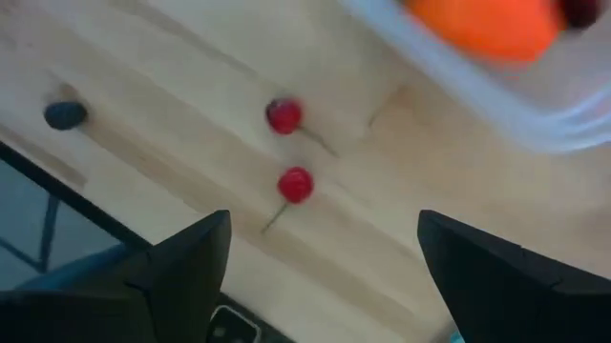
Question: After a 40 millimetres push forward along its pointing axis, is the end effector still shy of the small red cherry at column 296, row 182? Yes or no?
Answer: yes

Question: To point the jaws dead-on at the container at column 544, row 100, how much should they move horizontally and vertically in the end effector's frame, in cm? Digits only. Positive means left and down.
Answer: [-11.7, -3.4]

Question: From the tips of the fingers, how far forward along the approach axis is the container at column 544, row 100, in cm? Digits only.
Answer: 7.0

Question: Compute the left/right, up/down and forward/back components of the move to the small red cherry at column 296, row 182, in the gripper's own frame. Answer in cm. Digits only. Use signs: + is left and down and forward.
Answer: [1.6, 2.4, 9.4]

